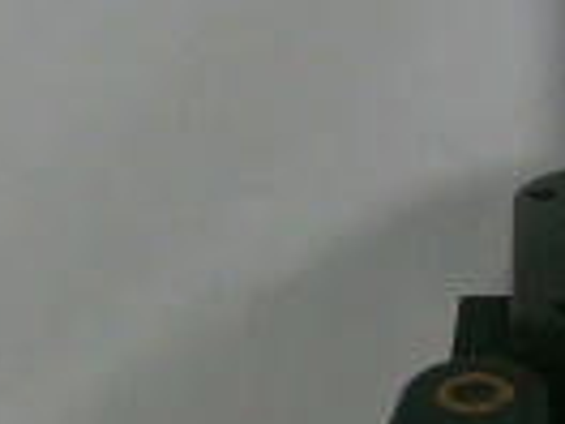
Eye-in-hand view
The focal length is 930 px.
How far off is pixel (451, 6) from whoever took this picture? 107 mm.
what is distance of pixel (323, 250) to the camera 112 mm.
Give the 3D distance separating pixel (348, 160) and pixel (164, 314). 28 mm.
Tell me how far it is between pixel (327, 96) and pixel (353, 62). 5 mm.
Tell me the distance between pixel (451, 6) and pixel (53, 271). 56 mm.
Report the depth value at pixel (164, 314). 117 mm.
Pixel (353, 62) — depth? 110 mm.
